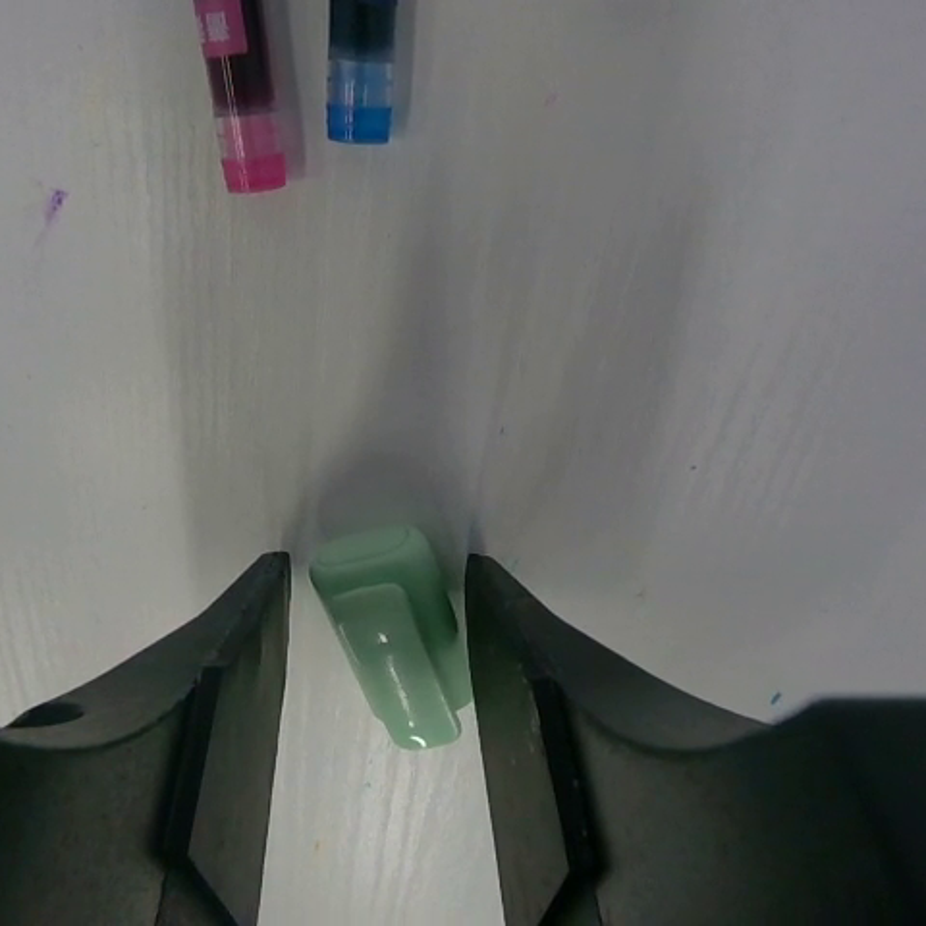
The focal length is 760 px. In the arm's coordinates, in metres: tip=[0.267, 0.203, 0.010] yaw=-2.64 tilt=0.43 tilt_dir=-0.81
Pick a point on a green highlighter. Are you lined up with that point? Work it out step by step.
Green highlighter: at (381, 587)
Where the gripper would land: (376, 569)
Offset right in the picture: about 0.002 m
Offset up in the picture: about 0.004 m
Picture right, in the arm's axes = (cos(yaw), sin(yaw)) = (cos(-2.64), sin(-2.64)) = (-0.877, -0.481)
Picture up, in the arm's axes = (-sin(yaw), cos(yaw)) = (0.481, -0.877)
Move = offset right * picture right + offset up * picture up = 0.002 * (-0.877, -0.481) + 0.004 * (0.481, -0.877) = (0.000, -0.004) m
Goal = tip + move = (0.267, 0.203) + (0.000, -0.004) = (0.267, 0.199) m
Distance to move = sqrt(0.000^2 + (-0.004)^2) = 0.004 m
Lined up (within 0.02 m)? 0.004 < 0.02, so yes
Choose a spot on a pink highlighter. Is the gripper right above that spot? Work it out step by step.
Pink highlighter: at (259, 163)
Where the gripper would land: (376, 569)
Offset right in the picture: about -0.016 m
Offset up in the picture: about 0.075 m
Picture right, in the arm's axes = (cos(yaw), sin(yaw)) = (cos(-2.64), sin(-2.64)) = (-0.877, -0.481)
Picture up, in the arm's axes = (-sin(yaw), cos(yaw)) = (0.481, -0.877)
Move = offset right * picture right + offset up * picture up = -0.016 * (-0.877, -0.481) + 0.075 * (0.481, -0.877) = (0.050, -0.058) m
Goal = tip + move = (0.267, 0.203) + (0.050, -0.058) = (0.317, 0.145) m
Distance to move = sqrt(0.050^2 + (-0.058)^2) = 0.077 m
Lined up (within 0.02 m)? 0.077 >= 0.02, so no
